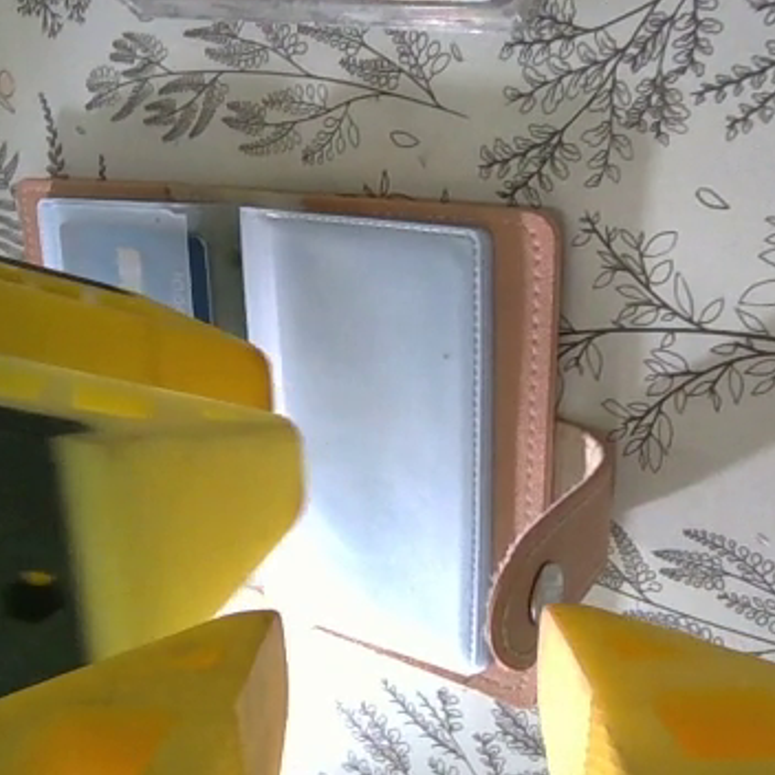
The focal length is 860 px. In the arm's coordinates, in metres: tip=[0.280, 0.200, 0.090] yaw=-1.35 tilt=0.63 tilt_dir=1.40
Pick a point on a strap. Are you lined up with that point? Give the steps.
Strap: at (555, 540)
Spot straight below the gripper: (651, 437)
Error right in the image ≈ -0.003 m
Error up in the image ≈ -0.008 m
Image right, in the arm's axes = (cos(yaw), sin(yaw)) = (cos(-1.35), sin(-1.35)) = (0.219, -0.976)
Image up, in the arm's axes = (-sin(yaw), cos(yaw)) = (0.976, 0.219)
Move = error right · image right + error up · image up = -0.003 · (0.219, -0.976) + (-0.008) · (0.976, 0.219) = (-0.008, 0.001) m
New position = tip + move = (0.280, 0.200) + (-0.008, 0.001) = (0.272, 0.201) m
Distance to move = √((-0.008)² + 0.001²) = 0.008 m
Lined up (within 0.02 m)? 0.008 < 0.02, so yes
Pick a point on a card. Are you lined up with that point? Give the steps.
Card: at (135, 260)
Spot straight below the gripper: (651, 437)
Error right in the image ≈ -0.121 m
Error up in the image ≈ 0.025 m
Image right, in the arm's axes = (cos(yaw), sin(yaw)) = (cos(-1.35), sin(-1.35)) = (0.219, -0.976)
Image up, in the arm's axes = (-sin(yaw), cos(yaw)) = (0.976, 0.219)
Move = error right · image right + error up · image up = -0.121 · (0.219, -0.976) + 0.025 · (0.976, 0.219) = (-0.002, 0.124) m
New position = tip + move = (0.280, 0.200) + (-0.002, 0.124) = (0.278, 0.324) m
Distance to move = √((-0.002)² + 0.124²) = 0.124 m
Lined up (within 0.02 m)? 0.124 ≥ 0.02, so no
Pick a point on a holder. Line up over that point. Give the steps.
Holder: at (364, 412)
Spot straight below the gripper: (651, 437)
Error right in the image ≈ -0.057 m
Error up in the image ≈ -0.003 m
Image right, in the arm's axes = (cos(yaw), sin(yaw)) = (cos(-1.35), sin(-1.35)) = (0.219, -0.976)
Image up, in the arm's axes = (-sin(yaw), cos(yaw)) = (0.976, 0.219)
Move = error right · image right + error up · image up = -0.057 · (0.219, -0.976) + (-0.003) · (0.976, 0.219) = (-0.015, 0.055) m
New position = tip + move = (0.280, 0.200) + (-0.015, 0.055) = (0.265, 0.255) m
Distance to move = √((-0.015)² + 0.055²) = 0.057 m
Lined up to begin with (within 0.02 m)? 0.057 ≥ 0.02, so no
